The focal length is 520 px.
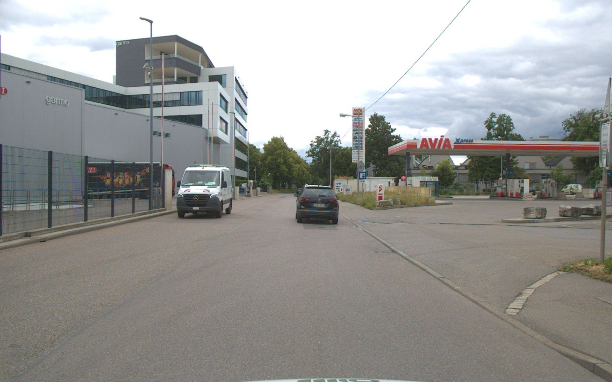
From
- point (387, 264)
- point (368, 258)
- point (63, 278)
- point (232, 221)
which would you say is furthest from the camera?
point (232, 221)

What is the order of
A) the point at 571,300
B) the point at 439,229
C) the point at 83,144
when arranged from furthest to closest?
1. the point at 83,144
2. the point at 439,229
3. the point at 571,300

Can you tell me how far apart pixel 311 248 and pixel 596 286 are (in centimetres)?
696

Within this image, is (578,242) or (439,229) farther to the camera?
(439,229)

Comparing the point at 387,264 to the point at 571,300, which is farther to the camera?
the point at 387,264

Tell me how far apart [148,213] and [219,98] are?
183 feet

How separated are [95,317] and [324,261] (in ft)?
19.0

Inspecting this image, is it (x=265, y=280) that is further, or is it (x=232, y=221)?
(x=232, y=221)

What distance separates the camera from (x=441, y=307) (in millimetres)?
6998

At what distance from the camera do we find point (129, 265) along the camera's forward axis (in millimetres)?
9923

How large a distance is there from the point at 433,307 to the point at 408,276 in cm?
246

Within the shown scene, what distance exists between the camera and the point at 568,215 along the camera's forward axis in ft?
87.1

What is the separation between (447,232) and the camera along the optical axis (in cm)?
1776

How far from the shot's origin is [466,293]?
26.4 ft

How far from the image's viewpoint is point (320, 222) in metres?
22.8

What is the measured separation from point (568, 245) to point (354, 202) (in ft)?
98.2

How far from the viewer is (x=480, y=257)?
11.8m

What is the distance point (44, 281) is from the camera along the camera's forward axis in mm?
7965

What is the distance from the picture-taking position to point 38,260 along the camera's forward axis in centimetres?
1026

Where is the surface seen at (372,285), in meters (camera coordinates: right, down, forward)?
(1.09, 1.48, 8.47)

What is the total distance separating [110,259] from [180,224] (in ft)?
29.9

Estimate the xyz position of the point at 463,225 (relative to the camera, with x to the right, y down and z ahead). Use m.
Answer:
(6.37, 1.32, 20.82)

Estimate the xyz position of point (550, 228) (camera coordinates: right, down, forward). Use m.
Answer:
(9.17, 1.35, 19.30)
